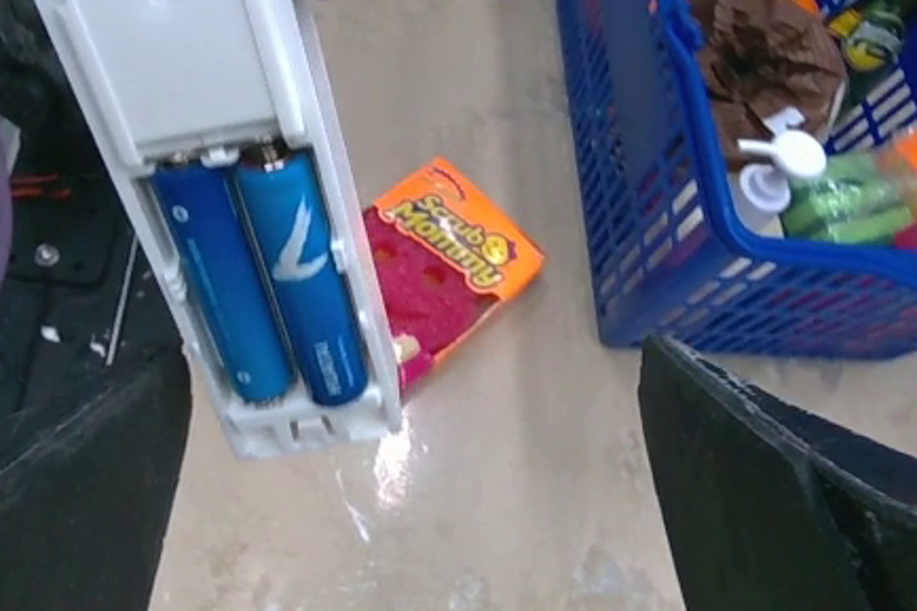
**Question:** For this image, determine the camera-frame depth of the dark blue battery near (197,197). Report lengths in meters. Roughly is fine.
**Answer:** 0.11 m

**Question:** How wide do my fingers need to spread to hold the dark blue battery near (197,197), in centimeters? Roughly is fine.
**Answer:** 1 cm

